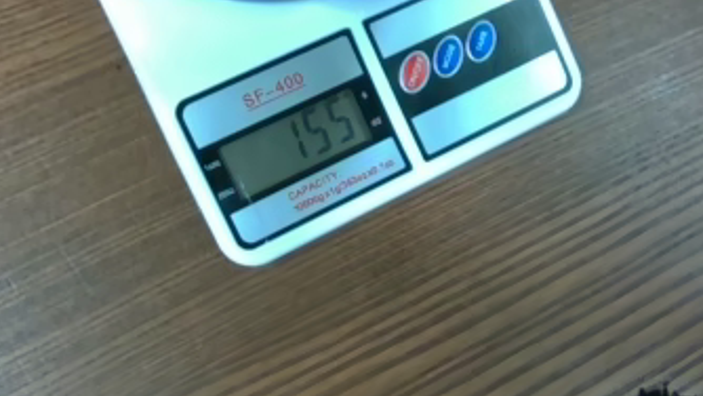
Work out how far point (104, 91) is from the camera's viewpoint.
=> Estimated at 24.6 cm.
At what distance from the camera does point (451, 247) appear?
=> 26.6 cm or so.
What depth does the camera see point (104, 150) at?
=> Its depth is about 24.4 cm.
